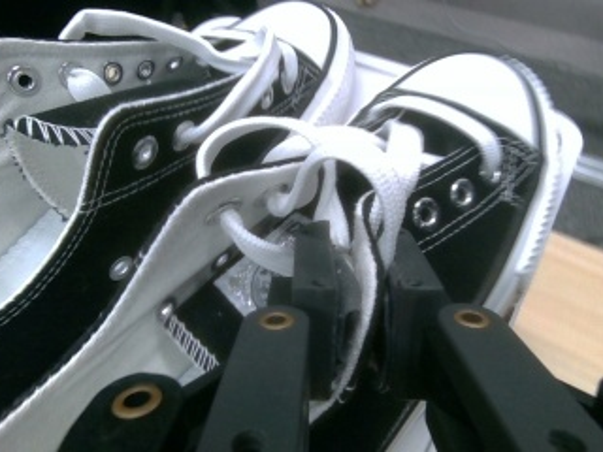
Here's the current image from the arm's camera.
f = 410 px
Which sits further from the lens, the spot at pixel [63, 113] or the spot at pixel [130, 64]?
spot at pixel [130, 64]
What depth would a depth sensor at the camera report for the spot at pixel [521, 328] (mm)? Roughly is fine.
311
Say which is nearer to the lens: the spot at pixel [91, 34] or the spot at pixel [66, 257].
spot at pixel [66, 257]
Distance of the spot at pixel [379, 21] from the lens (mm)? Roughly is fine.
1491
